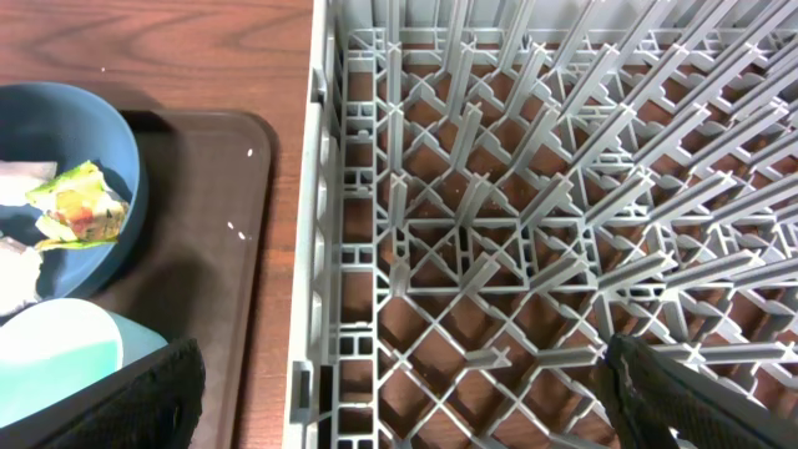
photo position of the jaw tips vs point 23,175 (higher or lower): lower
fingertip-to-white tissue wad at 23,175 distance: 37.3 centimeters
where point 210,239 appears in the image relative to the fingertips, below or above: above
